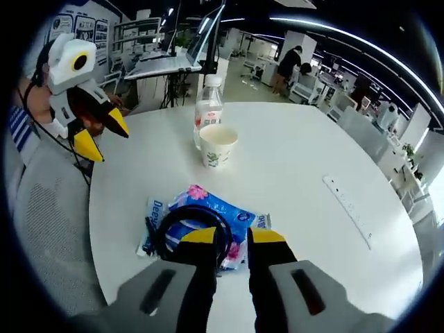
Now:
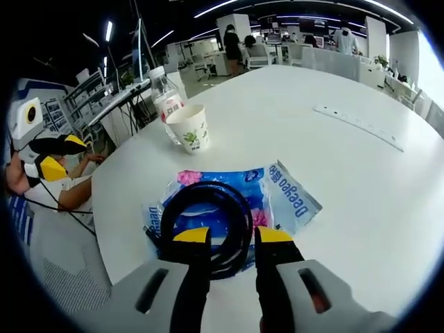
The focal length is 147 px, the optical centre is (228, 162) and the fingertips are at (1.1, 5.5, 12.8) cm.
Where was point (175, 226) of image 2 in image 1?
[170, 229]
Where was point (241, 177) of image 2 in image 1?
[236, 213]
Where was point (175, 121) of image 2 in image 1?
[207, 139]
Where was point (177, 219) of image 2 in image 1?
[175, 224]
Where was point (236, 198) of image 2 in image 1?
[225, 230]
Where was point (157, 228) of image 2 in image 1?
[154, 220]
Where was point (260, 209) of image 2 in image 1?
[237, 245]
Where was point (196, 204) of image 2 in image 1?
[194, 219]
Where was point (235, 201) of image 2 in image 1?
[224, 231]
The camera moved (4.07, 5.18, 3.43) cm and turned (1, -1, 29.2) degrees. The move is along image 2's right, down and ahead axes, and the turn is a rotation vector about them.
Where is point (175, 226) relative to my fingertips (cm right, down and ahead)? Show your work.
In image 1: (170, 229)
Lens distortion: too large to triangulate
Depth by eye ≈ 15.2 cm
Right of the camera ≈ -6.2 cm
Down from the camera ≈ 7.5 cm
Offset = (right, down, depth) - fingertips = (-6.2, 7.5, 15.2) - (1.1, 5.5, 12.8) = (-7.3, 2.0, 2.4) cm
Between the fingers? no
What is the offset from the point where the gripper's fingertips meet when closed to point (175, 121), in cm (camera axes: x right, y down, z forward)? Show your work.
In image 1: (207, 139)
Lens distortion: too large to triangulate
Depth by eye ≈ 25.5 cm
Right of the camera ≈ -10.1 cm
Down from the camera ≈ -7.8 cm
Offset = (right, down, depth) - fingertips = (-10.1, -7.8, 25.5) - (1.1, 5.5, 12.8) = (-11.2, -13.3, 12.7) cm
Between the fingers? no
